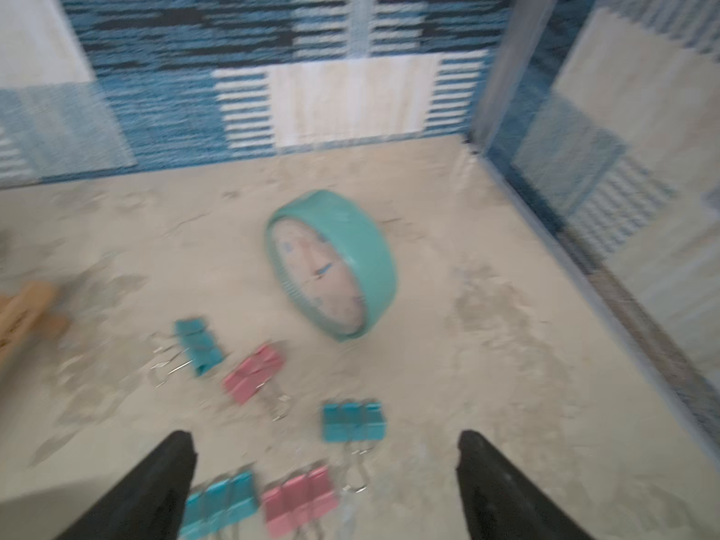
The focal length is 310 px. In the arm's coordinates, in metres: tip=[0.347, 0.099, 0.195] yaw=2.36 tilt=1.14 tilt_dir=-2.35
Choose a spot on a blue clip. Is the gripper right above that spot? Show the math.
Blue clip: pixel (218, 506)
Where the gripper would land: (325, 504)
Gap right in the picture: about -0.076 m
Gap up in the picture: about -0.003 m
Picture right, in the arm's axes = (cos(yaw), sin(yaw)) = (cos(2.36), sin(2.36)) = (-0.710, 0.704)
Picture up, in the arm's axes = (-sin(yaw), cos(yaw)) = (-0.704, -0.710)
Move = gap right * picture right + gap up * picture up = -0.076 * (-0.710, 0.704) + (-0.003) * (-0.704, -0.710) = (0.056, -0.051) m
Target = tip + move = (0.347, 0.099) + (0.056, -0.051) = (0.403, 0.048) m
Distance to move = sqrt(0.056^2 + (-0.051)^2) = 0.076 m
Lined up (within 0.02 m)? 0.076 >= 0.02, so no
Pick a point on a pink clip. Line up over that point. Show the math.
Pink clip: pixel (301, 499)
Where the gripper would land: (325, 504)
Gap right in the picture: about -0.017 m
Gap up in the picture: about 0.003 m
Picture right, in the arm's axes = (cos(yaw), sin(yaw)) = (cos(2.36), sin(2.36)) = (-0.710, 0.704)
Picture up, in the arm's axes = (-sin(yaw), cos(yaw)) = (-0.704, -0.710)
Move = gap right * picture right + gap up * picture up = -0.017 * (-0.710, 0.704) + 0.003 * (-0.704, -0.710) = (0.010, -0.014) m
Target = tip + move = (0.347, 0.099) + (0.010, -0.014) = (0.357, 0.085) m
Distance to move = sqrt(0.010^2 + (-0.014)^2) = 0.017 m
Lined up to begin with (within 0.02 m)? 0.017 < 0.02, so yes
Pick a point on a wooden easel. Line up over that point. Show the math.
Wooden easel: pixel (18, 314)
Where the gripper would land: (325, 504)
Gap right in the picture: about -0.256 m
Gap up in the picture: about 0.114 m
Picture right, in the arm's axes = (cos(yaw), sin(yaw)) = (cos(2.36), sin(2.36)) = (-0.710, 0.704)
Picture up, in the arm's axes = (-sin(yaw), cos(yaw)) = (-0.704, -0.710)
Move = gap right * picture right + gap up * picture up = -0.256 * (-0.710, 0.704) + 0.114 * (-0.704, -0.710) = (0.102, -0.261) m
Target = tip + move = (0.347, 0.099) + (0.102, -0.261) = (0.449, -0.162) m
Distance to move = sqrt(0.102^2 + (-0.261)^2) = 0.280 m
Lined up to begin with (within 0.02 m)? 0.280 >= 0.02, so no
